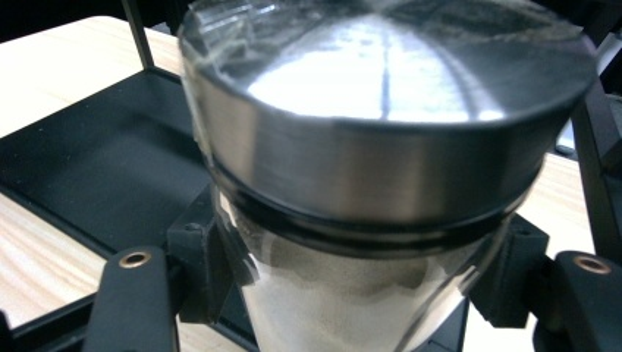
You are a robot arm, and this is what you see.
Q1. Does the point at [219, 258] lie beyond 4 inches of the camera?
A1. nope

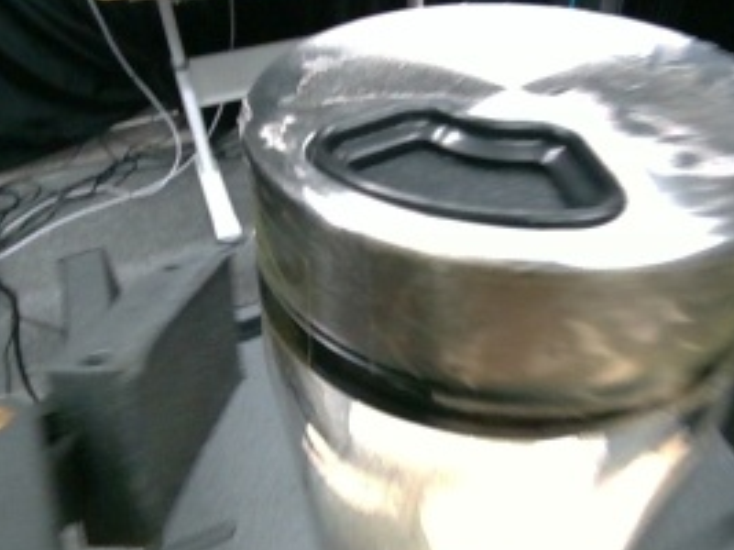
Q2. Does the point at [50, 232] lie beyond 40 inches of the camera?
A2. yep

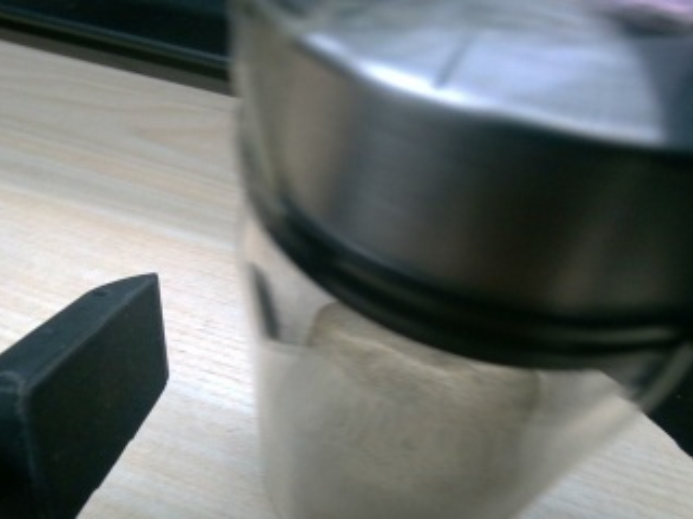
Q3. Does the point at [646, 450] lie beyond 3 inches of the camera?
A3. yep

